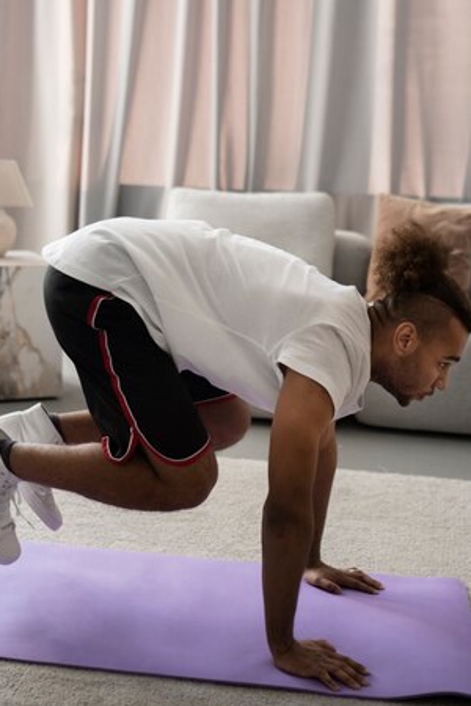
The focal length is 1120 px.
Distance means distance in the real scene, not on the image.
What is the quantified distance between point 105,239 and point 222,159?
8.32 feet

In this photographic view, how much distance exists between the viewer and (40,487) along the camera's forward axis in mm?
2068

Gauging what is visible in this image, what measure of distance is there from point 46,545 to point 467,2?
112 inches

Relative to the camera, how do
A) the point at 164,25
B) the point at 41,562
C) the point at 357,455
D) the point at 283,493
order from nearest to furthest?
the point at 283,493
the point at 41,562
the point at 357,455
the point at 164,25

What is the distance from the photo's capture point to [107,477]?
6.10 ft

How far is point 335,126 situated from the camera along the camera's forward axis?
14.2 feet

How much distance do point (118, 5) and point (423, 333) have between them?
3129mm

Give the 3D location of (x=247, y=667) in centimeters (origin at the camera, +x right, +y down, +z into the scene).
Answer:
(2, 49, 173)

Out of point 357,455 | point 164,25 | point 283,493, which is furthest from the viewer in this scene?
point 164,25

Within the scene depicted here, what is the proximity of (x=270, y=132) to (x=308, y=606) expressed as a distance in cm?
276

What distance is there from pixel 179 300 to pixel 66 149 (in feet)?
9.33

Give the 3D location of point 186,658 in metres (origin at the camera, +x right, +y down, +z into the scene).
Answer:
(-0.08, 0.48, 1.76)

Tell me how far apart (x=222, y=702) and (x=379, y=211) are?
2671 millimetres

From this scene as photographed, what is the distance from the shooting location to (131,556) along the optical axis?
7.18 ft

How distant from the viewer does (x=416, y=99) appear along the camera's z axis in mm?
4228

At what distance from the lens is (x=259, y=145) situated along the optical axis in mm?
4372

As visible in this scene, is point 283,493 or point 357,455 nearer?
point 283,493

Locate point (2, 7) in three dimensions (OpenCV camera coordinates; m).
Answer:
(-0.95, -1.41, 4.52)

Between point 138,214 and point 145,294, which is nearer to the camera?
point 145,294

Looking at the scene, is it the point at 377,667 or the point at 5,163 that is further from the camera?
the point at 5,163

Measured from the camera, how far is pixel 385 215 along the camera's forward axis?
3.97 metres

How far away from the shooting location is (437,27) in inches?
165

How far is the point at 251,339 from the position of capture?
1770mm
